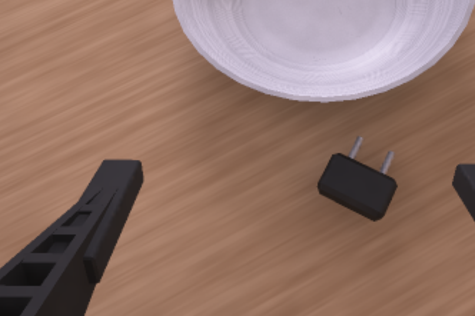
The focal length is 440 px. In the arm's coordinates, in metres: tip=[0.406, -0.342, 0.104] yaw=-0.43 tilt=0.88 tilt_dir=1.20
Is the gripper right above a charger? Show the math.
Charger: pixel (358, 183)
Going straight down, the gripper lands at: (298, 238)
Gap right in the picture ≈ 0.032 m
Gap up in the picture ≈ 0.026 m
Picture right, in the arm's axes = (cos(yaw), sin(yaw)) = (cos(-0.43), sin(-0.43)) = (0.909, -0.417)
Picture up, in the arm's axes = (-sin(yaw), cos(yaw)) = (0.417, 0.909)
Move = gap right × picture right + gap up × picture up = 0.032 × (0.909, -0.417) + 0.026 × (0.417, 0.909) = (0.040, 0.010) m
Target = tip + move = (0.406, -0.342) + (0.040, 0.010) = (0.446, -0.332) m
Distance to move = √(0.040² + 0.010²) = 0.041 m
Lined up (within 0.02 m)? 0.041 ≥ 0.02, so no
